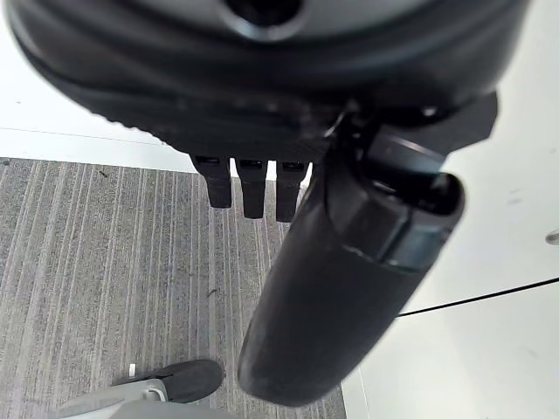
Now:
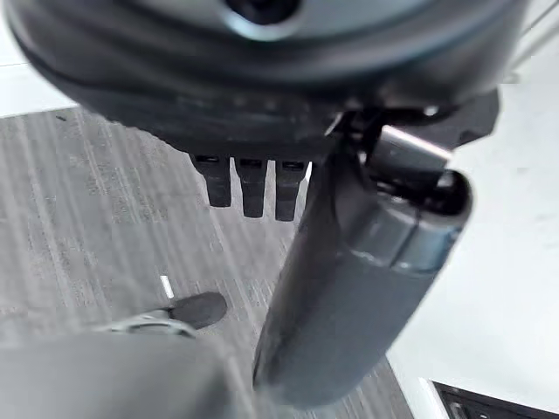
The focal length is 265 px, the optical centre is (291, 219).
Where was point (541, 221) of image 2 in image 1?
out of view
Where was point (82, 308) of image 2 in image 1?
[36, 381]
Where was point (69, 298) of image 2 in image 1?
[28, 365]
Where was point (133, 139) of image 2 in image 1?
[161, 205]
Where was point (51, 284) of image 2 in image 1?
[18, 343]
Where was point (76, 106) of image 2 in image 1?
[121, 164]
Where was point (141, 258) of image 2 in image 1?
[119, 337]
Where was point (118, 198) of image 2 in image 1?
[123, 263]
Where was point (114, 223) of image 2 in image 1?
[108, 290]
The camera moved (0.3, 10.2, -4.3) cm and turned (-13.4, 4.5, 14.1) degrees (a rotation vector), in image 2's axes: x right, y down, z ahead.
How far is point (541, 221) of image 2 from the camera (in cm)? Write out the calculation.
Match in image 1: out of view, so can't triangulate
Estimated depth ~ 29.6 cm
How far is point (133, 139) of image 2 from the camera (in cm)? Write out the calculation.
Match in image 1: (161, 205)
Lens distortion: small
Corrected for the turn = (161, 205) rotated by (13.4, -4.5, -14.1) degrees = (123, 177)
Disparity in y = 177 - 139 = 38 px
Pixels from centre = 177 - 219 = -42 px
Depth = (focal length * move down - pixels from centre * move ahead) / disparity = (265 * 10.2 - (-42) * (-4.3)) / 38 = (2703 - 180.6) / 38 = 2522.4 / 38 = 66.4 cm
